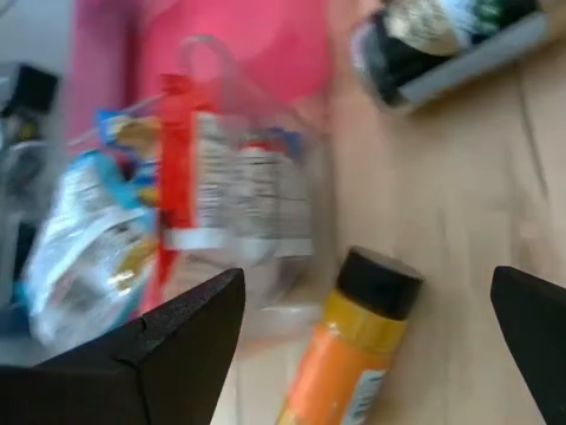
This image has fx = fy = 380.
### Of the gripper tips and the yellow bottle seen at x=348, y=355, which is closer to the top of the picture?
The gripper tips are nearer the top of the picture than the yellow bottle seen at x=348, y=355.

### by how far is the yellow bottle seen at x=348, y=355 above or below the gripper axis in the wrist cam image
Roughly 7.7 cm down.

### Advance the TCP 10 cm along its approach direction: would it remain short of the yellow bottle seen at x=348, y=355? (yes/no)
no

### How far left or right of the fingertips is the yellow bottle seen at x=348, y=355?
That's 0.3 cm left.

